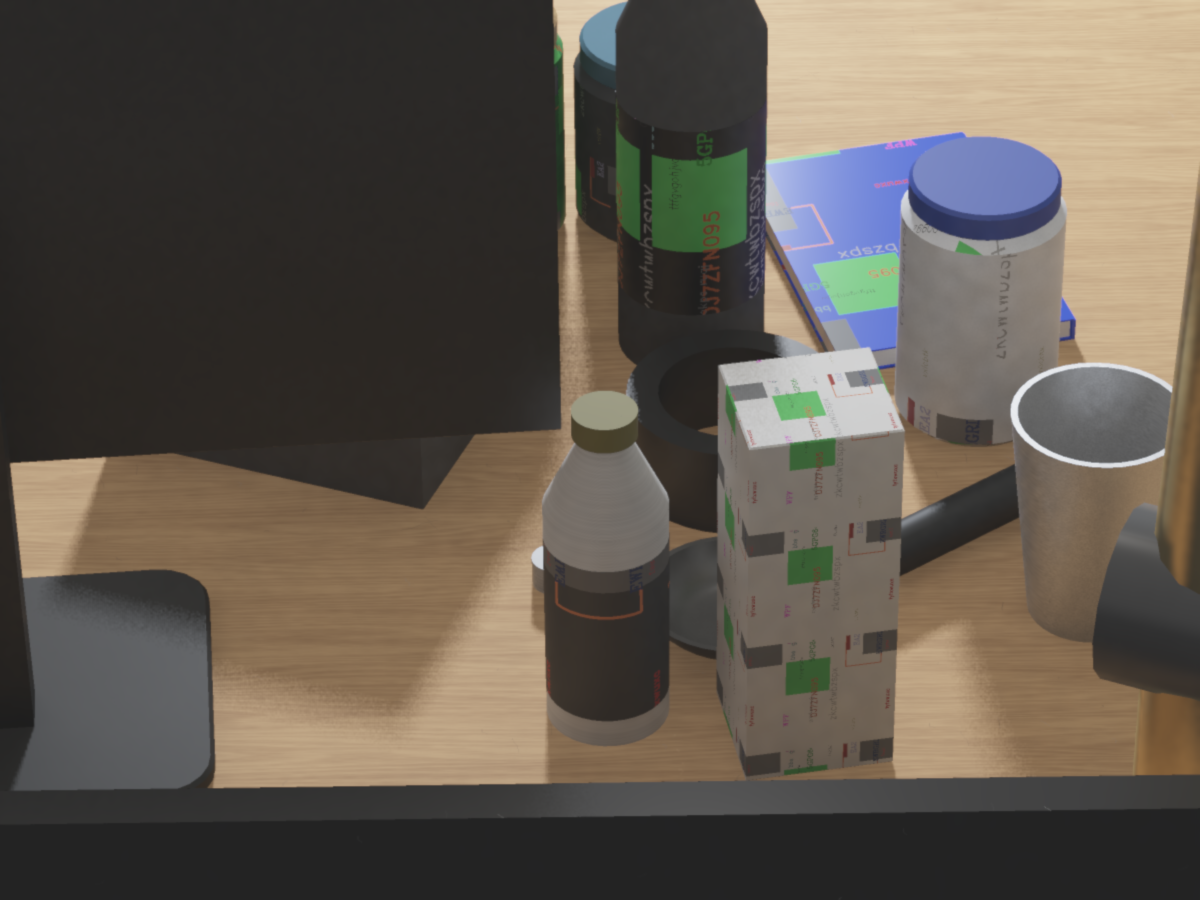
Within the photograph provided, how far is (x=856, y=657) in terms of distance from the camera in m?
2.046

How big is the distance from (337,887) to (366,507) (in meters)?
0.505

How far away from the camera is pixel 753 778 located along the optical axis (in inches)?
81.76

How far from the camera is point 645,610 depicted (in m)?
2.059

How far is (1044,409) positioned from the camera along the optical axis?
7.043 feet

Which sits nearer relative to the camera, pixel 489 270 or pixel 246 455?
pixel 489 270

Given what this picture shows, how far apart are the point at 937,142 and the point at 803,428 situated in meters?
0.546

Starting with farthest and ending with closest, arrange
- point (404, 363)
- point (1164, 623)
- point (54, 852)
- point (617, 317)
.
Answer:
point (617, 317), point (404, 363), point (1164, 623), point (54, 852)

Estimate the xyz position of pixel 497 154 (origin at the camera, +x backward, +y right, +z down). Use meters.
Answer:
(-1.969, -0.044, -0.128)

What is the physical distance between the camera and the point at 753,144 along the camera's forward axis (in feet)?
7.441

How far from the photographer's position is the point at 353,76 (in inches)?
76.34

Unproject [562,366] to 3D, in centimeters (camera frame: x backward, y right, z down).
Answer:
(-234.5, -1.9, -4.3)

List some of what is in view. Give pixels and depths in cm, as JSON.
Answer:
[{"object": "jar", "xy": [977, 285], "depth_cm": 221.9}, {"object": "bottle", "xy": [606, 581], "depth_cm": 204.1}]

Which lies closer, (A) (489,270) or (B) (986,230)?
(A) (489,270)

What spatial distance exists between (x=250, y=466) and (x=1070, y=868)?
642 mm

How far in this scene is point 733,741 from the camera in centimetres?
209.7

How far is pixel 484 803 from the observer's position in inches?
68.92

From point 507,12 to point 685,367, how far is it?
38.1 centimetres
